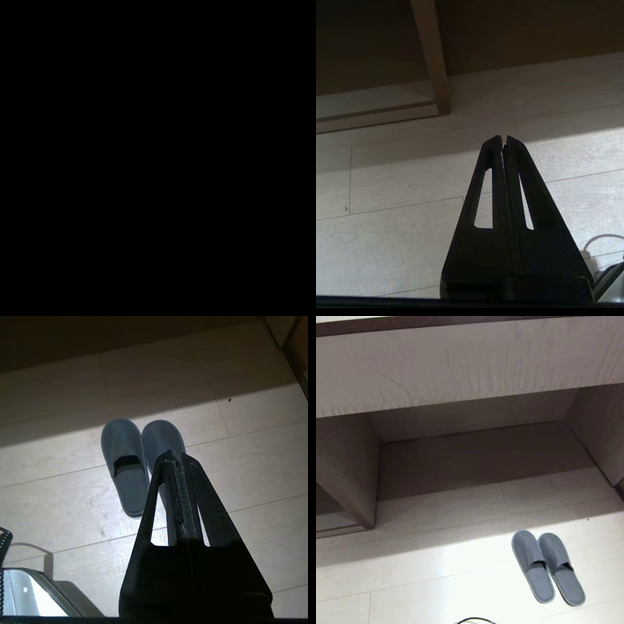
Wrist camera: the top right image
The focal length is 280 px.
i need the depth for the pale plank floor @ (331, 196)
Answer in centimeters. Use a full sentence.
From the lens, the pale plank floor @ (331, 196) is about 73 centimeters away.

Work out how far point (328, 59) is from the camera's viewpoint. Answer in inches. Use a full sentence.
The z-distance from the camera to point (328, 59) is 32 inches.

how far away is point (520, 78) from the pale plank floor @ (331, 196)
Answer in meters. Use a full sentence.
The pale plank floor @ (331, 196) and point (520, 78) sit about 0.63 meters from each other.

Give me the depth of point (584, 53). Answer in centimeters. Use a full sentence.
From the viewpoint of this photo, point (584, 53) is 89 centimeters away.

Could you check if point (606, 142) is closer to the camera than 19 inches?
no

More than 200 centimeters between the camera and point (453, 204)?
no

